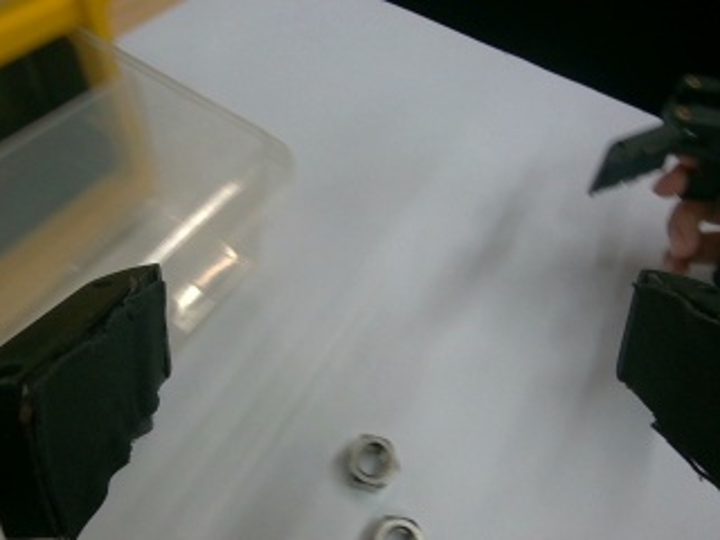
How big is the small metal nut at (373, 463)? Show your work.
Actual span ≈ 2.2 cm
Edges: (348, 451), (395, 474)
Apparent span = √((395 − 348)² + (474 − 451)²) = 52 px
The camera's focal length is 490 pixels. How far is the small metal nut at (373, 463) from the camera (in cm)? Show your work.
Distance = focal length × actual span ÷ apparent span = 490 × 2.2 ÷ 52 = 20.7 cm
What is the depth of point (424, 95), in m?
0.38
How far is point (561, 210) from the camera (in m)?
0.33
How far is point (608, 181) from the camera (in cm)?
21.7
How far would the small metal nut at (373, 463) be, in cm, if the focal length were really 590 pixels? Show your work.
Distance = focal length × actual span ÷ apparent span = 590 × 2.2 ÷ 52 = 25.0 cm
